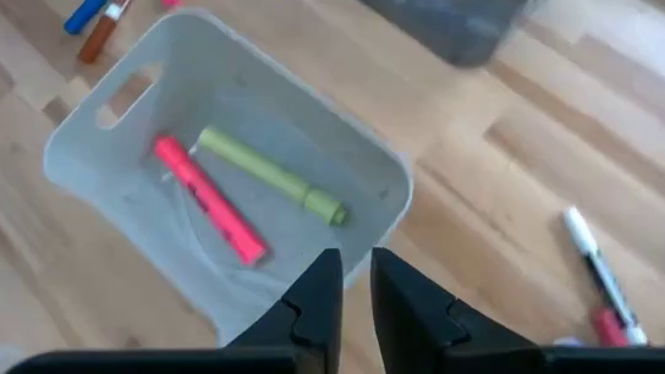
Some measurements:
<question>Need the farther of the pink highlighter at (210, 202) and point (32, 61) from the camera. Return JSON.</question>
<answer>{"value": "point (32, 61)"}</answer>
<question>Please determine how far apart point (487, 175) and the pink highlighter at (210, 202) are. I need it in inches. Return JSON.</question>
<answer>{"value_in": 7.8}</answer>
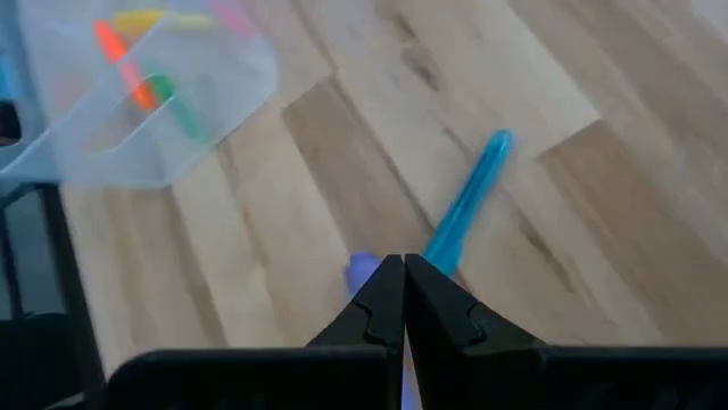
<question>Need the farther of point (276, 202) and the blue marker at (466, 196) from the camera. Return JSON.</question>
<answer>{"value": "point (276, 202)"}</answer>
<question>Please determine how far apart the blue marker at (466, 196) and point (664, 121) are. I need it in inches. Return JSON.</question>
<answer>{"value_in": 3.4}</answer>
